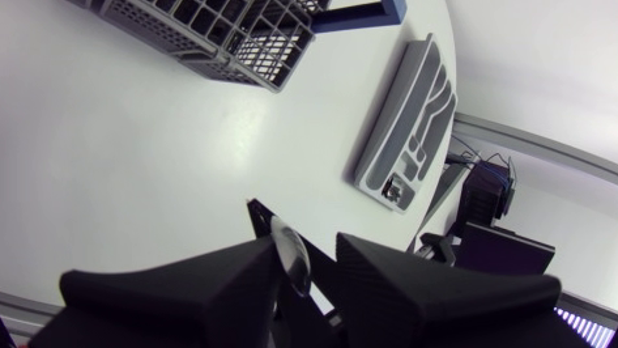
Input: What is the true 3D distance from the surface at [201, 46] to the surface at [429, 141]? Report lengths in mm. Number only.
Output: 698
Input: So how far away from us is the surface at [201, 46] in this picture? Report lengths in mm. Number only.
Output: 172
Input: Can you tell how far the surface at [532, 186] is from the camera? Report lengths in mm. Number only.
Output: 1699
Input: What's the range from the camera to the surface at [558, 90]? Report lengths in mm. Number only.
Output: 732
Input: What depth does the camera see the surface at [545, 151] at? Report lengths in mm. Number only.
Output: 727
